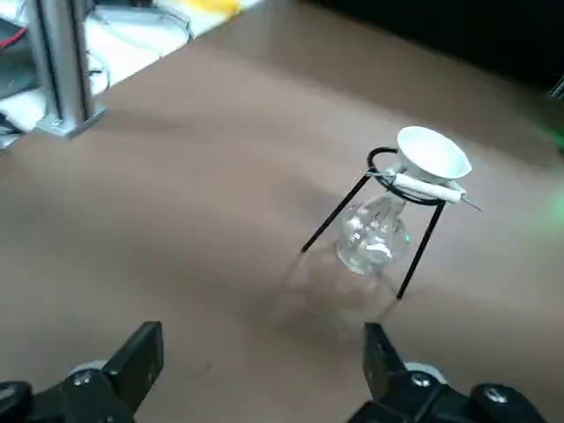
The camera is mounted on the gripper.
State whether the white crucible at (432, 154) appears left or right of the gripper. Reply in plain English.
Easy: right.

State whether the clay triangle at (425, 184) appears left or right of the gripper. Reply in plain English.
Easy: right.

Depth reading at the white crucible at (432, 154)? Round it. Reply in plain English.
Somewhere near 29 centimetres.

